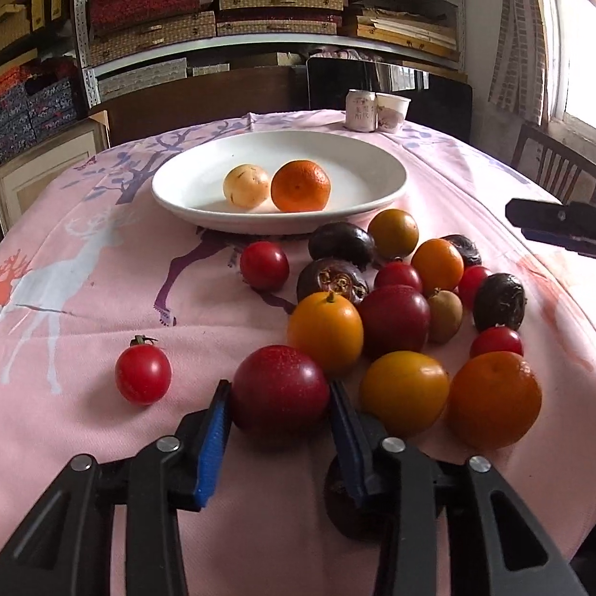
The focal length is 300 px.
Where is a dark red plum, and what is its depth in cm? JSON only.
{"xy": [279, 392], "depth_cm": 9.8}
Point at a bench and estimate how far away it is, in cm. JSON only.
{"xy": [44, 433], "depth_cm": 11.4}
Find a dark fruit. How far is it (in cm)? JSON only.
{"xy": [340, 505], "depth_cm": 8.6}
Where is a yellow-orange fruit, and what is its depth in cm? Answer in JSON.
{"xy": [325, 327], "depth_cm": 12.0}
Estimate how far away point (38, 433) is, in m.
0.113
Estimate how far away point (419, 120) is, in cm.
111.0
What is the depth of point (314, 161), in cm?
33.3
